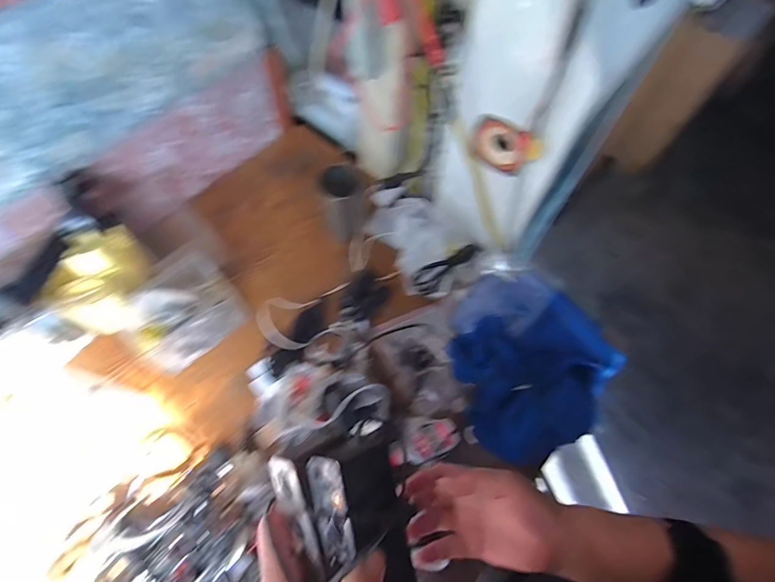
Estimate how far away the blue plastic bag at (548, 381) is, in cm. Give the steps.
Edge pixels: (459, 302), (590, 431)
Actual size ≈ 25.5 cm
Apparent size = √((590 − 459)² + (431 − 302)²) = 184 px
Focal length ≈ 410 px
Distance from the camera = focal length × actual size ÷ apparent size = 410 × 25.5 ÷ 184 = 56.8 cm
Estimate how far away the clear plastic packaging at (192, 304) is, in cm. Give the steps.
Edge pixels: (135, 349), (223, 274)
Actual size ≈ 16.3 cm
Apparent size = √((223 − 135)² + (349 − 274)²) = 116 px
Distance from the camera = focal length × actual size ÷ apparent size = 410 × 16.3 ÷ 116 = 57.6 cm
